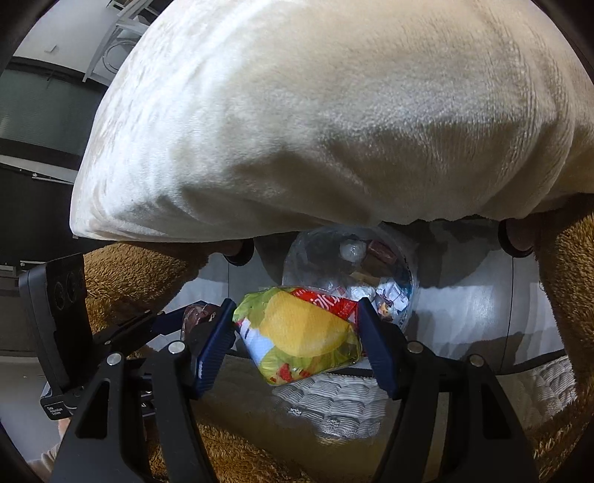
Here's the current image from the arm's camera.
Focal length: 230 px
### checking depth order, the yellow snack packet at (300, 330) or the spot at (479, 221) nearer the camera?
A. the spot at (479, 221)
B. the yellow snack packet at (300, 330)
B. the yellow snack packet at (300, 330)

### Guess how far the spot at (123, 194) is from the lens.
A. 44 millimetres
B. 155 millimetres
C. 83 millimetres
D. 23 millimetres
B. 155 millimetres

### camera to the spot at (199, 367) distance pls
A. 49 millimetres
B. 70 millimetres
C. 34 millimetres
B. 70 millimetres

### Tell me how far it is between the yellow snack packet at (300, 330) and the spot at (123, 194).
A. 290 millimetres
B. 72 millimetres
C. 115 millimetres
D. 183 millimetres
D. 183 millimetres

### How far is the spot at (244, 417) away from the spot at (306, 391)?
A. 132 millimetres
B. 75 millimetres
A. 132 millimetres

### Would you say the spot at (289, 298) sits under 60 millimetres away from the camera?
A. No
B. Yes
A. No

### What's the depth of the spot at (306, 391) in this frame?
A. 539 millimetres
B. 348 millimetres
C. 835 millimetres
B. 348 millimetres

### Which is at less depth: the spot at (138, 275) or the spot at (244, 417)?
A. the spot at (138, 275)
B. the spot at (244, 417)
B. the spot at (244, 417)

